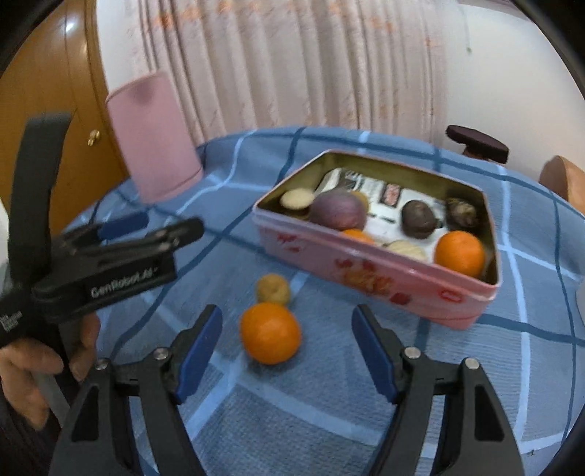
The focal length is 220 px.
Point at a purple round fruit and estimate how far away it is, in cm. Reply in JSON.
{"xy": [336, 209], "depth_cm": 17.3}
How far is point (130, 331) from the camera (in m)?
0.158
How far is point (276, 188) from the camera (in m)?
0.204
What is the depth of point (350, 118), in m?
1.129
